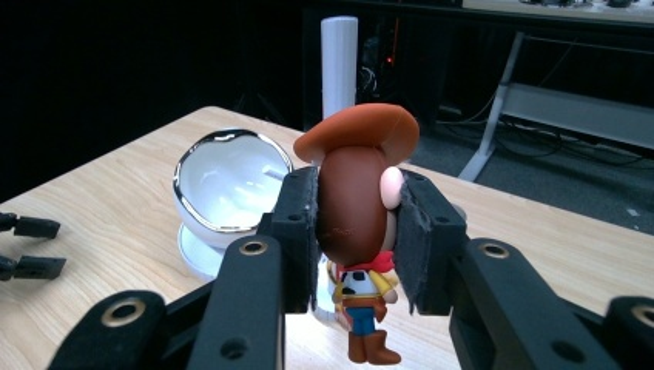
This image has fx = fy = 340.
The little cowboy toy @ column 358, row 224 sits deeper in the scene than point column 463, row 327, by 1 inch.
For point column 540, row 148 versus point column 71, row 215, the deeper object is point column 540, row 148.
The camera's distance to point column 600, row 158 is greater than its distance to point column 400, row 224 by 62 inches.
